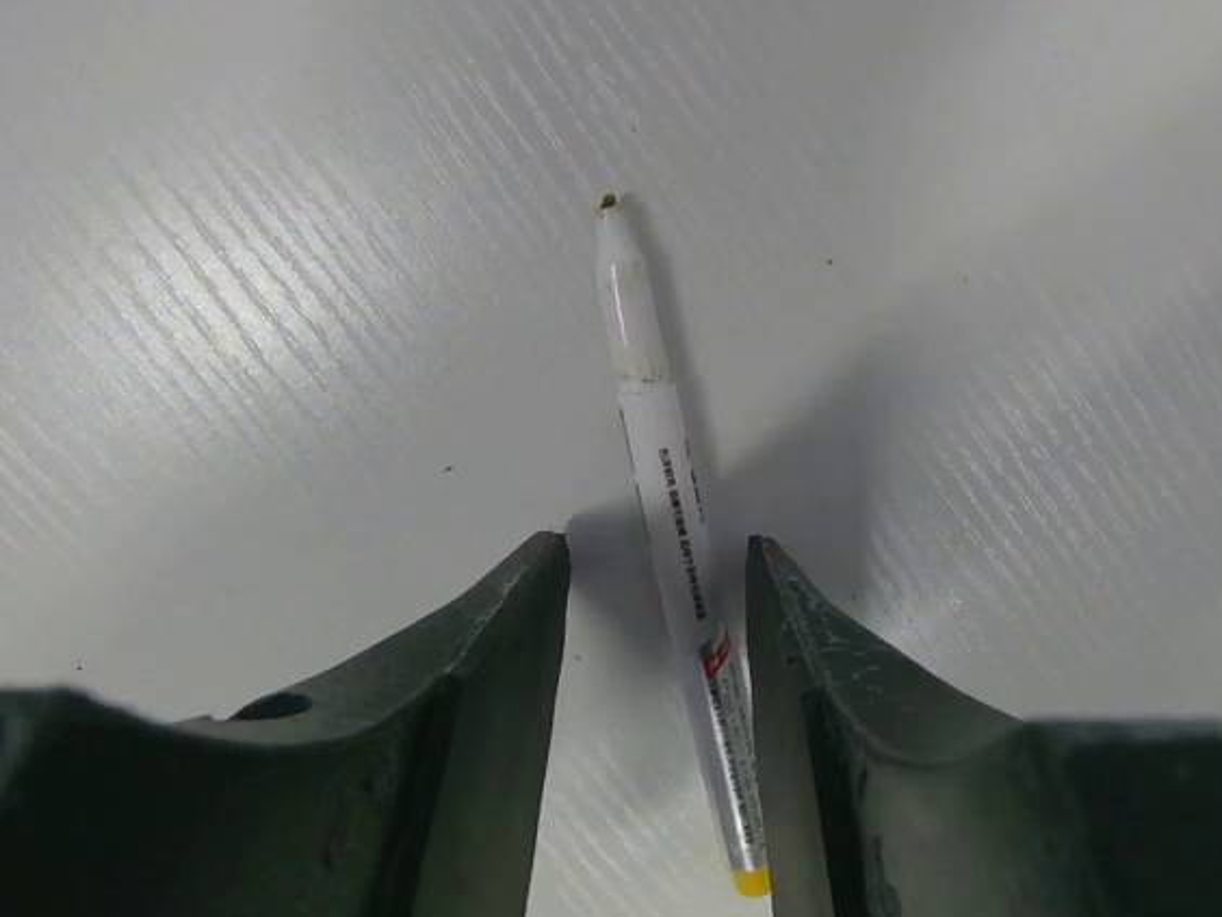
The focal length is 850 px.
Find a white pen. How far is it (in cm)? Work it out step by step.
Pixel: (709, 662)
Endpoints: (602, 201), (763, 894)
Apparent size = sqrt((763 - 602)^2 + (894 - 201)^2) = 711 px
True size ≈ 13.0 cm
Distance from the camera = focal length * true size / apparent size = 850 * 13.0 / 711 = 15.5 cm
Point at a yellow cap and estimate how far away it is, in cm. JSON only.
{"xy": [752, 883], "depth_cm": 16.2}
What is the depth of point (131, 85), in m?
0.14
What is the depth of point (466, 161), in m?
0.14
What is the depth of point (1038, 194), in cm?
13.1
